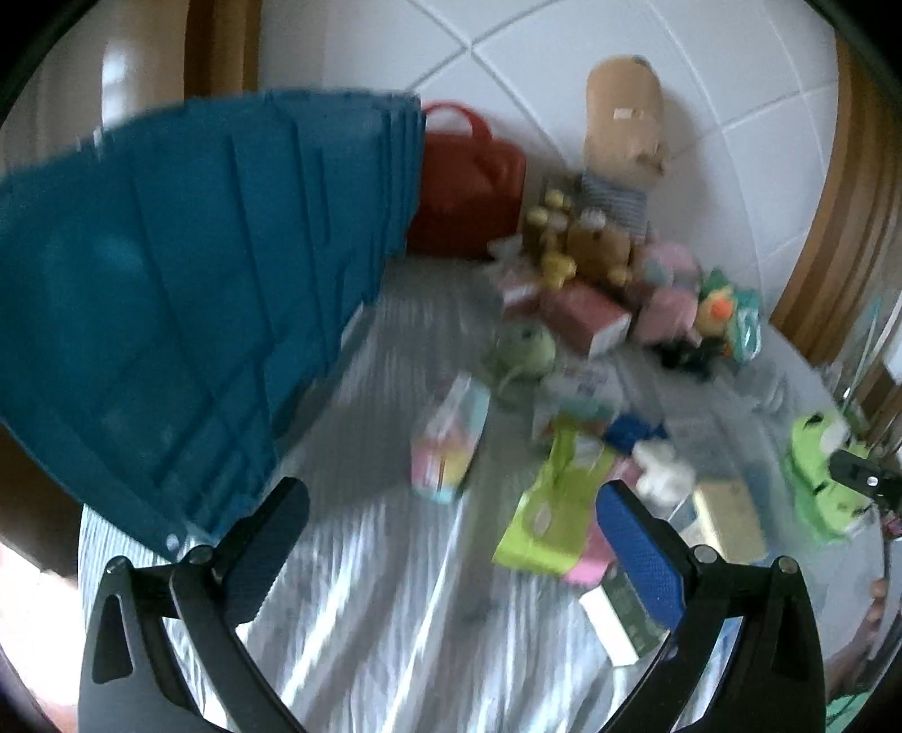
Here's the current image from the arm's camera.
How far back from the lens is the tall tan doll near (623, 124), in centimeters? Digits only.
40.3
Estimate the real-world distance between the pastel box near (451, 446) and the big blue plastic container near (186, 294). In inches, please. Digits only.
7.6
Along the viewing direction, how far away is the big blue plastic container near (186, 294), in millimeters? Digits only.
118
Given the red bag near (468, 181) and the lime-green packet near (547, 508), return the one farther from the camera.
red bag
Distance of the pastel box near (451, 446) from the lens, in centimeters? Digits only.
24.4
